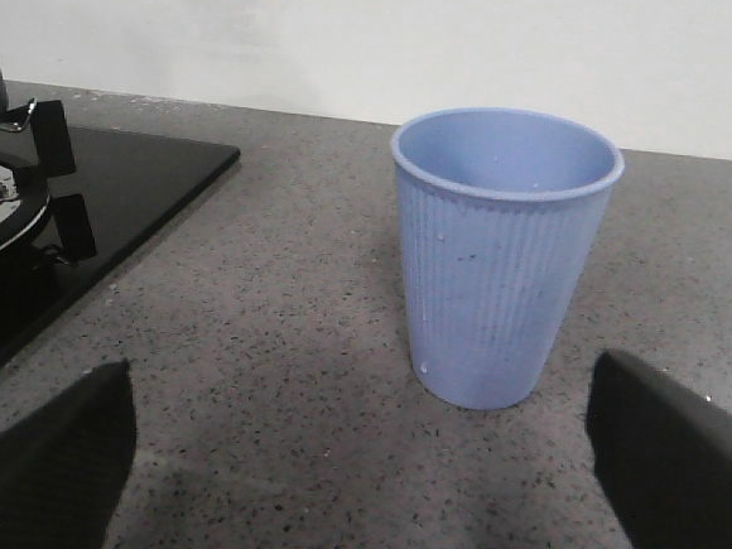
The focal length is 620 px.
Could you tell me how long the pale blue ribbed cup is in the real world? Use m.
about 0.118 m

How far is the pale blue ribbed cup from me, looking through this camera? Use m.
about 0.197 m

Can I get the width of the pale blue ribbed cup? Use m.
about 0.067 m

